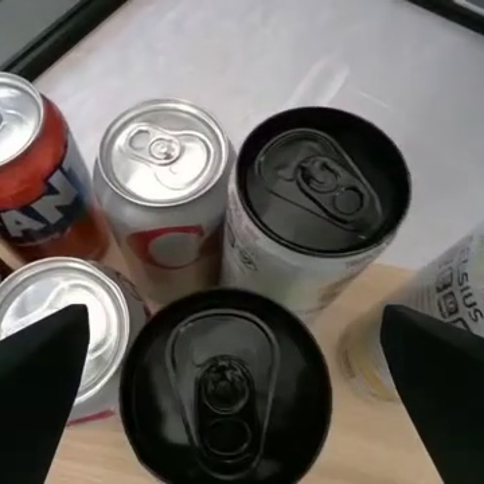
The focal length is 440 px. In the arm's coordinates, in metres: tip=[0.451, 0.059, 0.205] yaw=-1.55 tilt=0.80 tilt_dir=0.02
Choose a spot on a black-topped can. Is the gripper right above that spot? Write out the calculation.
Black-topped can: at (222, 390)
Going straight down, the gripper lands at: (228, 333)
Offset right in the picture ≈ -0.002 m
Offset up in the picture ≈ -0.015 m
Picture right, in the arm's axes = (cos(yaw), sin(yaw)) = (cos(-1.55), sin(-1.55)) = (0.021, -1.000)
Picture up, in the arm's axes = (-sin(yaw), cos(yaw)) = (1.000, 0.021)
Move = offset right × picture right + offset up × picture up = -0.002 × (0.021, -1.000) + (-0.015) × (1.000, 0.021) = (-0.015, 0.002) m
Target = tip + move = (0.451, 0.059) + (-0.015, 0.002) = (0.436, 0.061) m
Distance to move = √((-0.015)² + 0.002²) = 0.015 m
Lined up (within 0.02 m)? 0.015 < 0.02, so yes
